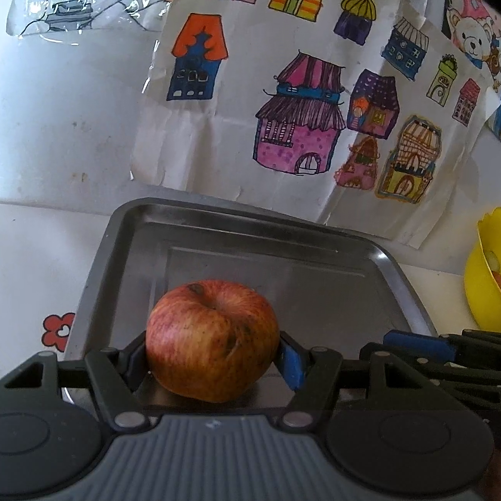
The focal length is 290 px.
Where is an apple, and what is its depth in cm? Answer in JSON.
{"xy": [212, 339], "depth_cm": 11.1}
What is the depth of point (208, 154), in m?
0.231
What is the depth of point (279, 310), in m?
0.219
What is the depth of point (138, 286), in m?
0.203
